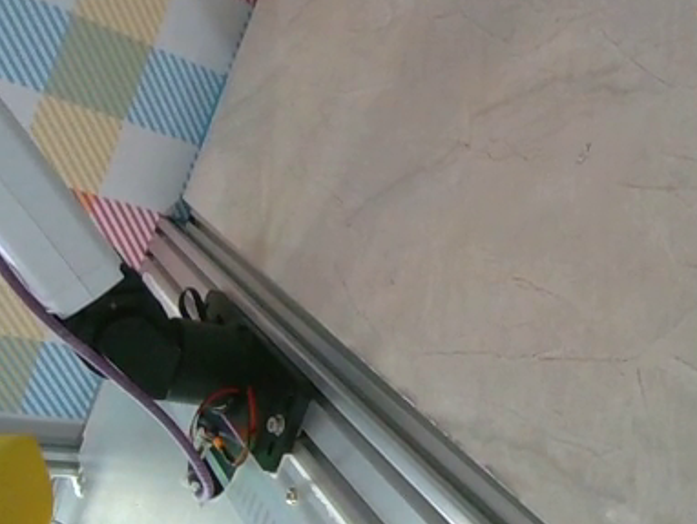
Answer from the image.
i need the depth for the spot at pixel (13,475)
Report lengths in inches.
3.7 in
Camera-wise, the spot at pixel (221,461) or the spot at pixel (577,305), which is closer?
the spot at pixel (577,305)
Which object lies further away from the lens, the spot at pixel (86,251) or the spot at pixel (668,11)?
the spot at pixel (86,251)
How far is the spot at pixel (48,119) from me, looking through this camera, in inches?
29.5 in
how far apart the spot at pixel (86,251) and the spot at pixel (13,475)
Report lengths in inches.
15.6 in
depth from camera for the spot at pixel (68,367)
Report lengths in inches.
33.4 in
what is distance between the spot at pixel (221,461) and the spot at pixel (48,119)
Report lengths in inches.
16.0 in
